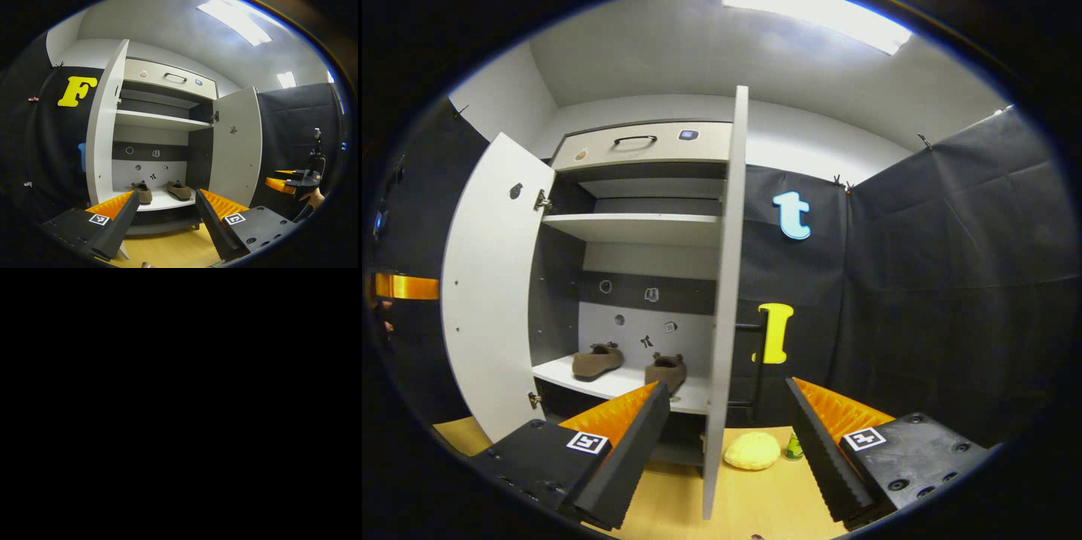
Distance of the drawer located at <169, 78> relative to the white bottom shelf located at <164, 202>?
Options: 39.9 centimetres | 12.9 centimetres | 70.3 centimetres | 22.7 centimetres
70.3 centimetres
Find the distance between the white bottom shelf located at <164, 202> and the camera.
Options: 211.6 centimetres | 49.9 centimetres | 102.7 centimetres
49.9 centimetres
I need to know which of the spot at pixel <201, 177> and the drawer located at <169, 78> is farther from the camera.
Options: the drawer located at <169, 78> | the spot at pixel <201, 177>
the spot at pixel <201, 177>
